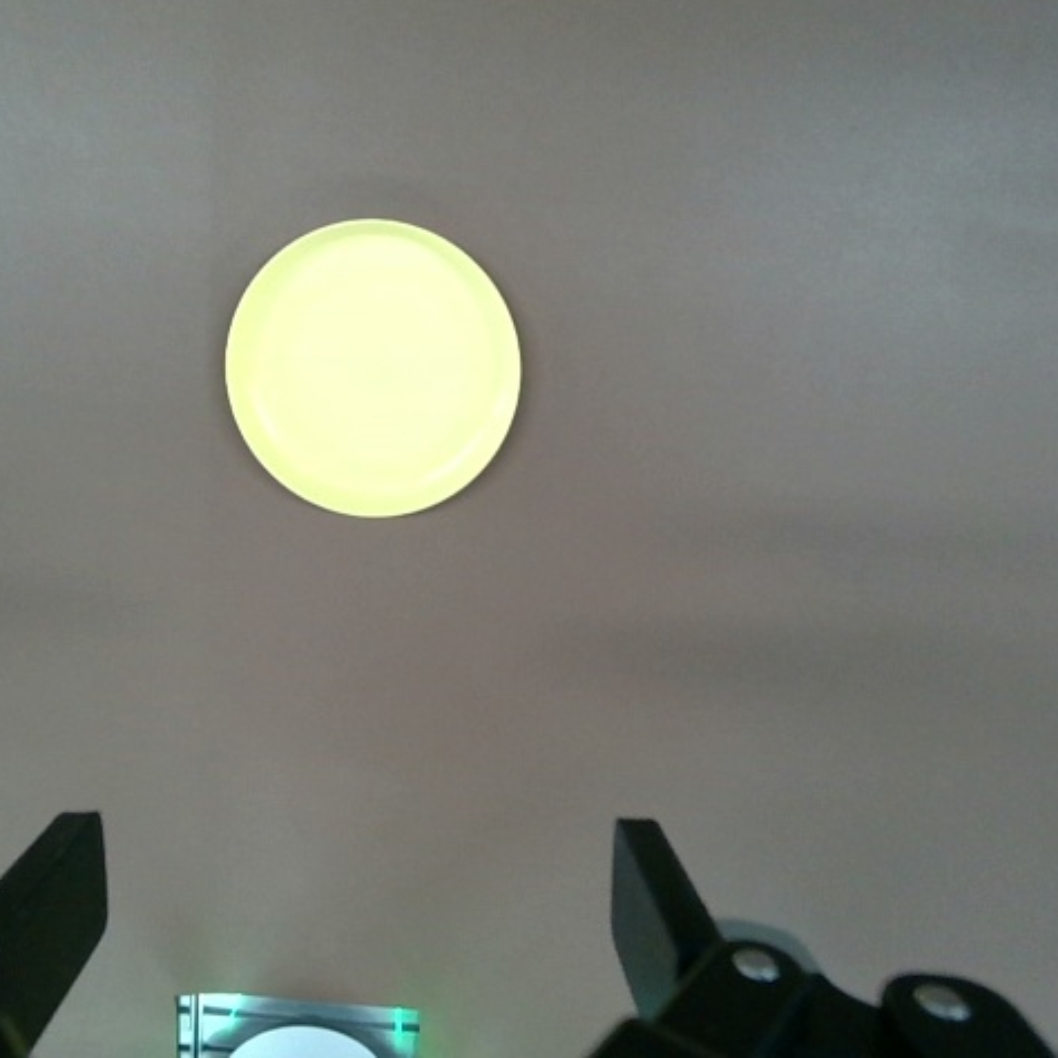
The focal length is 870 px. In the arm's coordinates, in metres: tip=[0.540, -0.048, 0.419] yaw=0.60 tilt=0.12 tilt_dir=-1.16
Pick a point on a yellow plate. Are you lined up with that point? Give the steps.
Yellow plate: pixel (371, 344)
Spot straight below the gripper: (417, 467)
Error right in the image ≈ -0.028 m
Error up in the image ≈ 0.080 m
Image right, in the arm's axes = (cos(yaw), sin(yaw)) = (cos(0.60), sin(0.60)) = (0.825, 0.565)
Image up, in the arm's axes = (-sin(yaw), cos(yaw)) = (-0.565, 0.825)
Move = error right × image right + error up × image up = -0.028 × (0.825, 0.565) + 0.080 × (-0.565, 0.825) = (-0.068, 0.050) m
Target = tip + move = (0.540, -0.048) + (-0.068, 0.050) = (0.472, 0.002) m
Length of the move = √((-0.068)² + 0.050²) = 0.084 m
Lined up (within 0.02 m)? 0.084 ≥ 0.02, so no
